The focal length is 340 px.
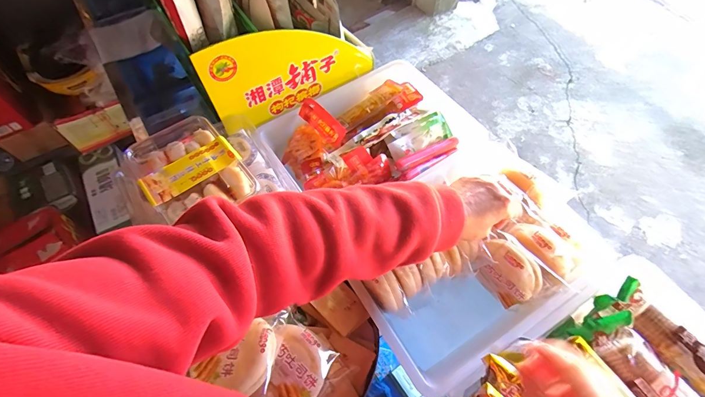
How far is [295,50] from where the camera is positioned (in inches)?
21.17

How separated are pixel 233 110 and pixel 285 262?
1.194 feet

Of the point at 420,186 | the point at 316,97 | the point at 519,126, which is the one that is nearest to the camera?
the point at 420,186

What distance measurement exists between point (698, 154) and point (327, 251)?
8.923 feet

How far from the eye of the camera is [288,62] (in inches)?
21.42

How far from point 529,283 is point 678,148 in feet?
7.91

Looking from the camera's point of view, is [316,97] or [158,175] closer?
[158,175]

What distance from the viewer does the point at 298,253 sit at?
0.945 feet

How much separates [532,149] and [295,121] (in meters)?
1.80

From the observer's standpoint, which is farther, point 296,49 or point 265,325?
point 296,49

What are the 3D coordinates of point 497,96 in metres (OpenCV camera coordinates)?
(0.958, -0.674, 2.247)

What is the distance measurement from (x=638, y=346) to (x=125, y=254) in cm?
49.4

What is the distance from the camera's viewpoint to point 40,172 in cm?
129.4

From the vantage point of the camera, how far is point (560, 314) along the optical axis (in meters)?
0.43

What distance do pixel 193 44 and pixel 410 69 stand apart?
386 mm

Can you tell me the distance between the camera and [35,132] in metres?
1.27

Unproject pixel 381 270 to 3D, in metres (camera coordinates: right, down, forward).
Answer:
(0.029, 0.073, 0.347)

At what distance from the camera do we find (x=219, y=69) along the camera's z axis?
1.591ft

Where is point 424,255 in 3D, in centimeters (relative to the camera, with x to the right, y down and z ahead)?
(7.7, 6.2, 36.7)

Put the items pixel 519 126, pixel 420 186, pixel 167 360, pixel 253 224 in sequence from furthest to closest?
pixel 519 126
pixel 420 186
pixel 253 224
pixel 167 360

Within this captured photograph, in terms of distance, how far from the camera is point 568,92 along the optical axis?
2304 mm

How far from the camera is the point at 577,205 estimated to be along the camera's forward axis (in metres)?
1.78

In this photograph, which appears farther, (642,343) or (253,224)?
(642,343)
